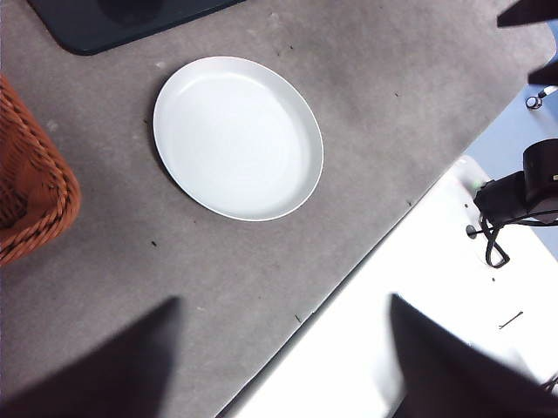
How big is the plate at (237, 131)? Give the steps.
True size: about 18.8 cm
Edge pixels: (174, 74), (303, 202)
Size in pixels = sqrt((303 - 174)^2 + (202 - 74)^2) = 182 px
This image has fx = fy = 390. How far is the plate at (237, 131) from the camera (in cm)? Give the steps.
Depth = focal length * true size / size in pixels = 390 * 18.8 / 182 = 40.3 cm
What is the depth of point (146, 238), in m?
0.360
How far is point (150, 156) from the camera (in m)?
0.384
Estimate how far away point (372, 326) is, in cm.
43.4
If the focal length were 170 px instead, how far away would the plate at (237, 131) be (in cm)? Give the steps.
Depth = focal length * true size / size in pixels = 170 * 18.8 / 182 = 17.6 cm
